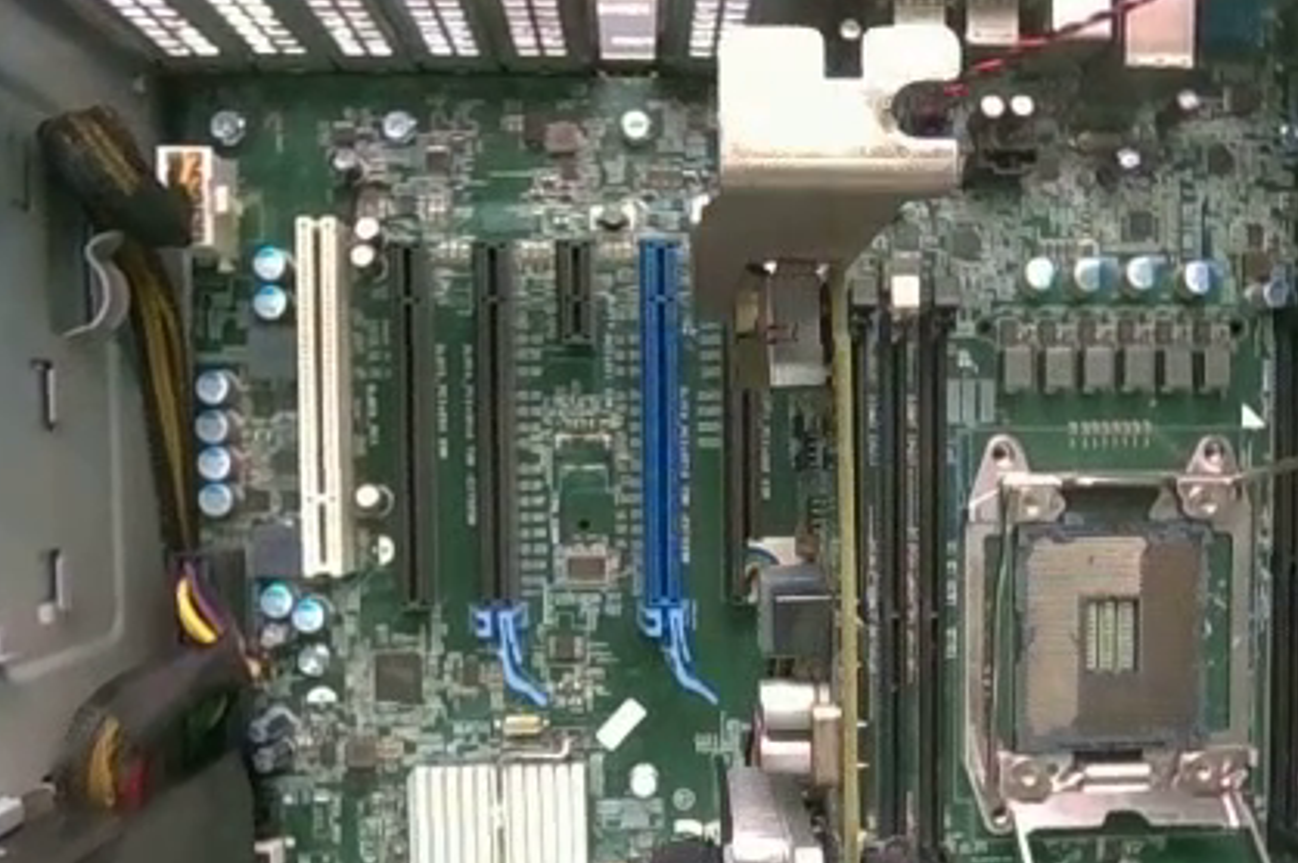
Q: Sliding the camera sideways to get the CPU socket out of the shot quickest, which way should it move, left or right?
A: left
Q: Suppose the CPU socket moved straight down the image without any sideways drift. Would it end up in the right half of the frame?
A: yes
